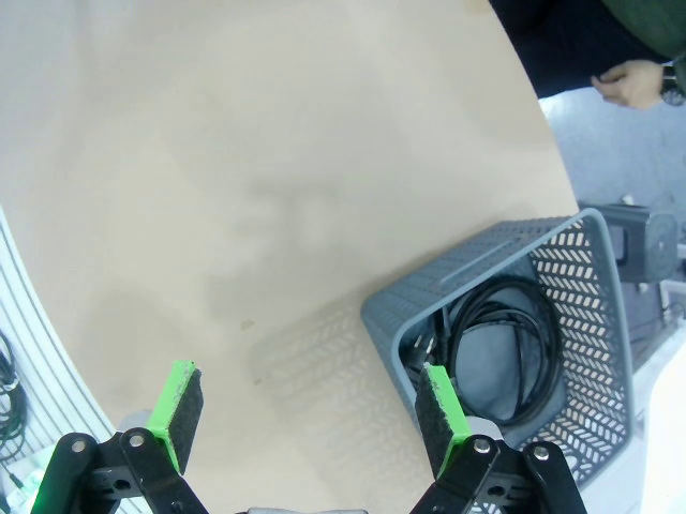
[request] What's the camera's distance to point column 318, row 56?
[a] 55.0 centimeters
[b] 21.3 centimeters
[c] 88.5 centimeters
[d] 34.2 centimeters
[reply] [d] 34.2 centimeters
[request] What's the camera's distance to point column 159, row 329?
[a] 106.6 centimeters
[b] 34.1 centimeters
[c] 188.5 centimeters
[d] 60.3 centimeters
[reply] [b] 34.1 centimeters
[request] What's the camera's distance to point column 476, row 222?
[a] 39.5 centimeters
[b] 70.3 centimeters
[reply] [a] 39.5 centimeters
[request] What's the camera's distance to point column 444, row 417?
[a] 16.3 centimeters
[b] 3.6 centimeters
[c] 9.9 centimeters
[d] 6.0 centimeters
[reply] [c] 9.9 centimeters
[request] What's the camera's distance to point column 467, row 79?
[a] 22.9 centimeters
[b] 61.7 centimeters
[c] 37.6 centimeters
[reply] [c] 37.6 centimeters
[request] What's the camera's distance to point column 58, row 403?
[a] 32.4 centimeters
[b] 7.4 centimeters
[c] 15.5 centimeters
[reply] [a] 32.4 centimeters
